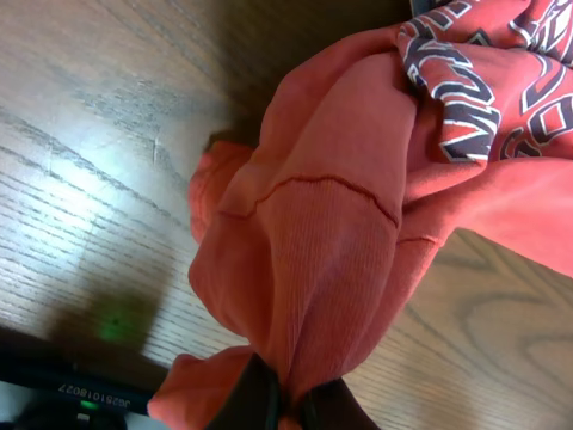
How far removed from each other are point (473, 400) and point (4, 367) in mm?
398

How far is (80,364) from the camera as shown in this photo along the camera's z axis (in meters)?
0.26

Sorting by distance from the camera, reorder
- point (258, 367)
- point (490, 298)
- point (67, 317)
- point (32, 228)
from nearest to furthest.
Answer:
point (258, 367), point (32, 228), point (67, 317), point (490, 298)

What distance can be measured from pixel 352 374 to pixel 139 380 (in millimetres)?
170

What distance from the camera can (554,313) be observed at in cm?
36.7

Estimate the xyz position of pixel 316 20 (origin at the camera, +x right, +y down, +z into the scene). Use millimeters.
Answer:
(17, -110, 218)

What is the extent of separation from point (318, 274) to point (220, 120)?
0.519 ft

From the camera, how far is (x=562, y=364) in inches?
15.78

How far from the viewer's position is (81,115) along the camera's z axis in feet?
0.67

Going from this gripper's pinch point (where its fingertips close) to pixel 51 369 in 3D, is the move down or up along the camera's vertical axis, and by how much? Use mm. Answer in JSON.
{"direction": "down", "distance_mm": 64}

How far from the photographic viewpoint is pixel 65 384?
0.24m

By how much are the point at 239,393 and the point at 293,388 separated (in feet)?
0.05

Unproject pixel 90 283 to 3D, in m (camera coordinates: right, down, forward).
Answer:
(-0.122, 0.043, 0.240)

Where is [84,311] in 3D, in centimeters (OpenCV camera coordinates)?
(-12.8, 6.1, 24.5)

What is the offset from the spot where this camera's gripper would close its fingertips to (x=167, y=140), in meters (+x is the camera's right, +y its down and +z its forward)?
(-0.067, -0.076, 0.126)

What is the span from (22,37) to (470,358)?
41.1 cm

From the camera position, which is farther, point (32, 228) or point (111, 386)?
point (111, 386)

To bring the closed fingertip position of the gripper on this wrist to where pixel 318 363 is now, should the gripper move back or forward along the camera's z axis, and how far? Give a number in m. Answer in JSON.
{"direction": "back", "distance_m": 0.021}

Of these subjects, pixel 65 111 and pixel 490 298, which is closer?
pixel 65 111

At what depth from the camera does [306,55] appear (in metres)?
0.22

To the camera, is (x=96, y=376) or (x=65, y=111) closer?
(x=65, y=111)

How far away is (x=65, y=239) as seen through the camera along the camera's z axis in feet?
0.74

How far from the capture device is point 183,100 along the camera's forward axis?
0.21 m

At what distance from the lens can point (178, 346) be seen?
27.2 centimetres

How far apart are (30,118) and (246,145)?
4.46 inches

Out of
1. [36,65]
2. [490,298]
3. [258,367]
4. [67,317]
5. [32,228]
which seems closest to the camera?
[258,367]

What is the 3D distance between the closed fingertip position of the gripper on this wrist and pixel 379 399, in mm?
296
